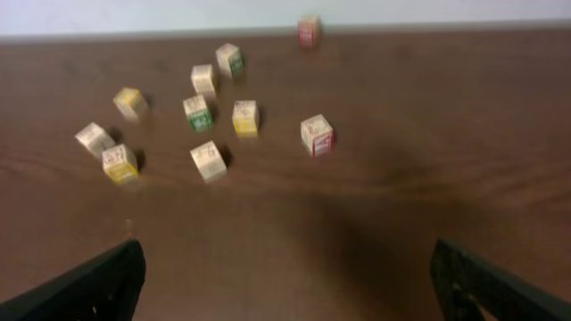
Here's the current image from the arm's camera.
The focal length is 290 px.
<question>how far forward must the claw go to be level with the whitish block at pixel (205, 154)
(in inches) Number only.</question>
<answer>9.6</answer>
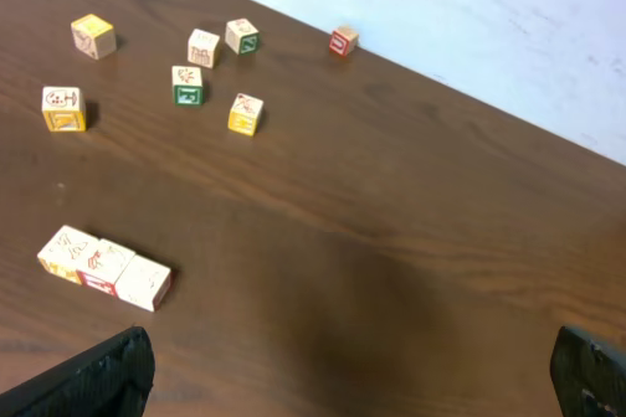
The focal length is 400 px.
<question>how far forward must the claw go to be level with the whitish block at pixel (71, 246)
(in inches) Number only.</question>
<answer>7.8</answer>
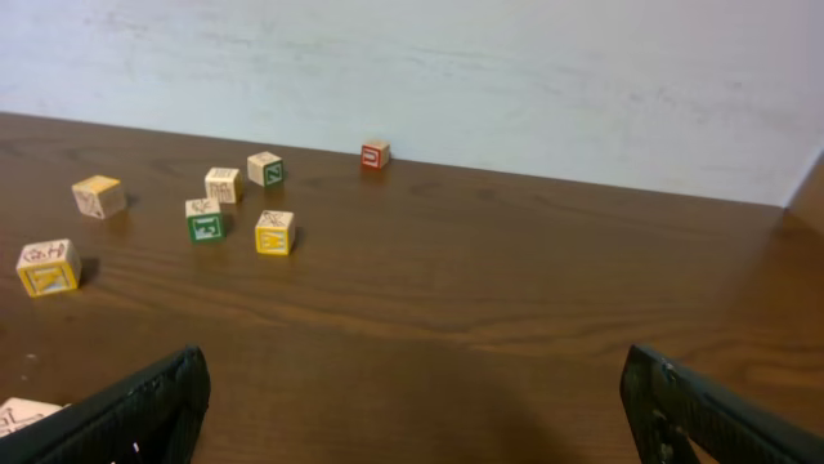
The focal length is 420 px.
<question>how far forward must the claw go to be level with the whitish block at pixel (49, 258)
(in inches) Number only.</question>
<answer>8.0</answer>
